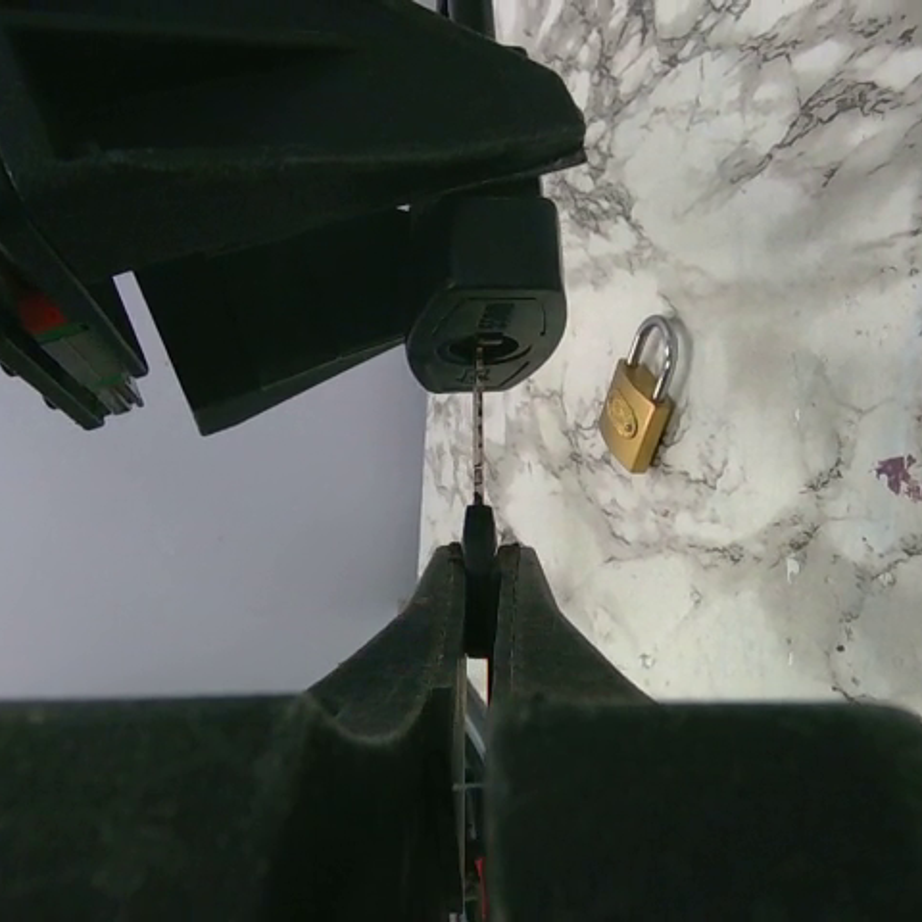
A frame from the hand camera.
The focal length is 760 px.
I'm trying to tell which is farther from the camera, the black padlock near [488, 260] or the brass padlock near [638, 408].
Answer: the brass padlock
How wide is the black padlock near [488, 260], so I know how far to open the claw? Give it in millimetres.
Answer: approximately 25 mm
